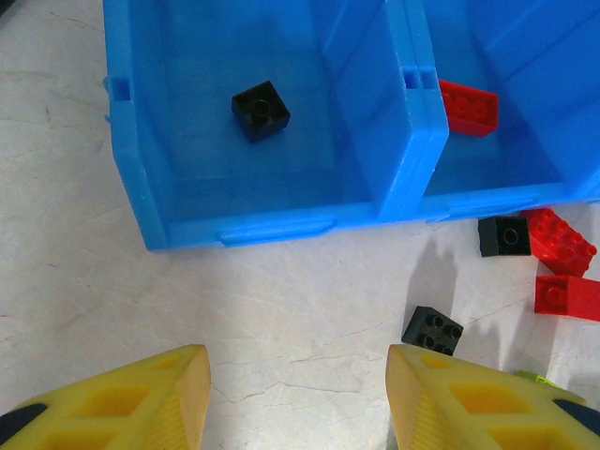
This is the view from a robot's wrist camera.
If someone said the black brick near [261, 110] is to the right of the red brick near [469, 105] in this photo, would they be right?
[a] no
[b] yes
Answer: a
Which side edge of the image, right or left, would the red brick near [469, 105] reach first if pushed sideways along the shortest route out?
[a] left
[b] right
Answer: b
